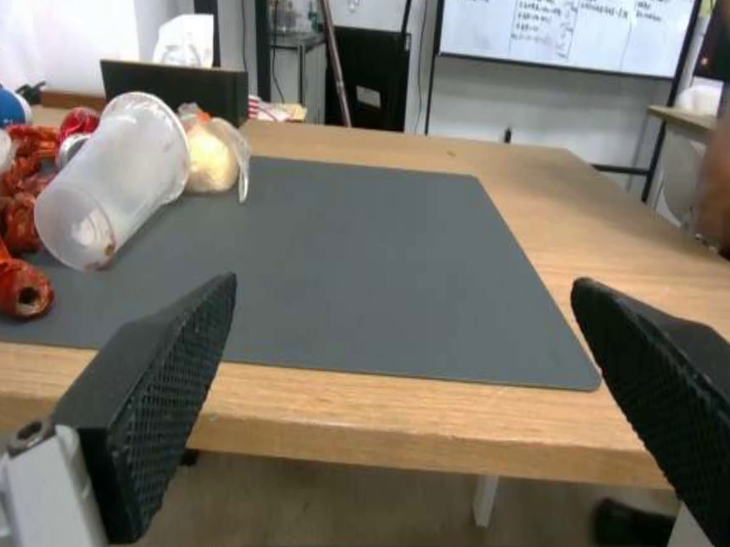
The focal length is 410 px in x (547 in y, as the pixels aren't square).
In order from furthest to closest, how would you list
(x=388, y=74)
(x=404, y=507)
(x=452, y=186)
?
1. (x=388, y=74)
2. (x=404, y=507)
3. (x=452, y=186)

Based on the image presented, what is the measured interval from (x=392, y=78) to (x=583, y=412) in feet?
8.321

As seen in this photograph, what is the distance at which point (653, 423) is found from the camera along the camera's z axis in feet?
0.294

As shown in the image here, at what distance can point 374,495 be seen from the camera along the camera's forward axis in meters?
1.082

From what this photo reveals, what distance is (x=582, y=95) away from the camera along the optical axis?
108.05 inches

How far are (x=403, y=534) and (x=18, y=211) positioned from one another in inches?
37.12

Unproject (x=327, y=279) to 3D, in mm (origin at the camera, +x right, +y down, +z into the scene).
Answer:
(-30, 4, 326)

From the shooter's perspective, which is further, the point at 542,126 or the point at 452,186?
the point at 542,126

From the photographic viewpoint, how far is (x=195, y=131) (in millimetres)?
450

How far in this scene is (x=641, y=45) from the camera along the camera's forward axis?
238.2 centimetres

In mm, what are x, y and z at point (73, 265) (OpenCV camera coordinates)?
(-225, -5, 312)

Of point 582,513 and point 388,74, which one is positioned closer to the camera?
point 582,513

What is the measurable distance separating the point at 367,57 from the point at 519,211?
2.313 meters

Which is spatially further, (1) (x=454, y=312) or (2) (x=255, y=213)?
(2) (x=255, y=213)

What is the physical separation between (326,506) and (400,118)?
2040mm

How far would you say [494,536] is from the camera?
100.9cm

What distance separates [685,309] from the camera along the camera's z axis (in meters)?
0.320

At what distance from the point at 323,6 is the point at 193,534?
222.4 centimetres

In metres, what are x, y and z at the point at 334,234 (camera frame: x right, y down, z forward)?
(-0.029, -0.029, 0.394)

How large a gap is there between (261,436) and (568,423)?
0.165m

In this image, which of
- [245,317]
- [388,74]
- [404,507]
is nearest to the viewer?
[245,317]

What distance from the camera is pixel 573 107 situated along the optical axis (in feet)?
9.108

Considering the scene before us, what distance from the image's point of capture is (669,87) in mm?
2632
